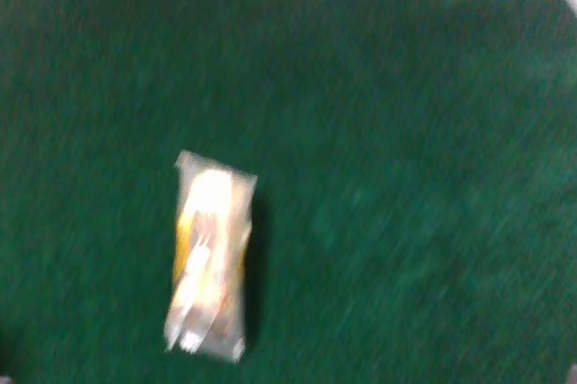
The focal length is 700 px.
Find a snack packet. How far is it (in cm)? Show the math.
Location: (205, 322)
Endpoints: (176, 254), (243, 259)
Size in pixels = √((243 - 176)² + (259 - 254)²) = 67 px
Physical size ≈ 4.3 cm
Distance from the camera = focal length × physical size / size in pixels = 700 × 4.3 / 67 = 44.9 cm
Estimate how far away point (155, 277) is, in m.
0.468
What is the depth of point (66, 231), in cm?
49.0
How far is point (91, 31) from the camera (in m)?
0.593
